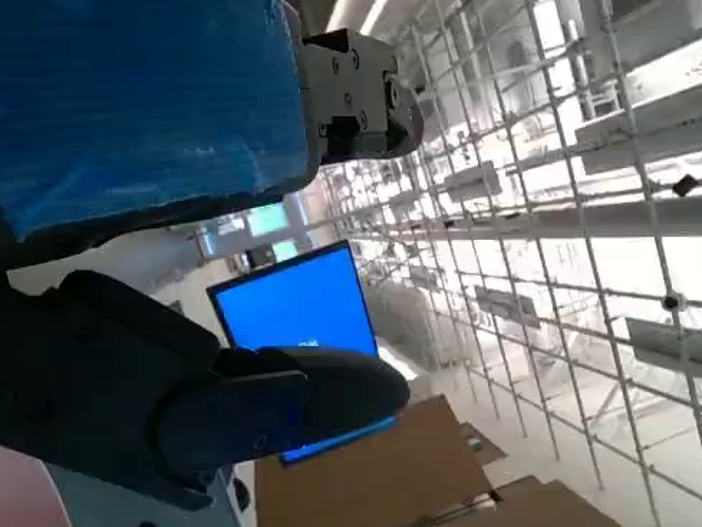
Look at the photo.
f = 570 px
[INFO] the spot at (606, 457) distance from lens: 13.3 ft.
[INFO] the spot at (504, 142) distance from lens: 14.3 ft.
[INFO] the spot at (580, 524) distance from lens: 10.6 ft.
[INFO] the spot at (359, 336) distance from lens: 4.8 ft.
[INFO] the spot at (665, 170) distance from lens: 9.8 ft.
[INFO] the spot at (681, 98) distance from lens: 9.0 ft.
